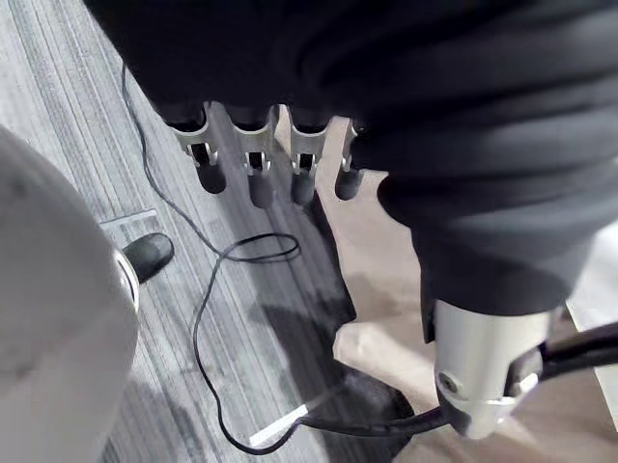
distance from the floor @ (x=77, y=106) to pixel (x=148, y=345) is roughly 48 centimetres
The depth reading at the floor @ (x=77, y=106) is 56 centimetres.
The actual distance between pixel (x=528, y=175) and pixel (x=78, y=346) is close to 21 centimetres.
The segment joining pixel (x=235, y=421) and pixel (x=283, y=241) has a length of 36 centimetres.
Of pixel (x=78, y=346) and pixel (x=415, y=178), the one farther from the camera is pixel (x=78, y=346).
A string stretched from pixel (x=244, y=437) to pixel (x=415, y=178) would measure 65 centimetres.
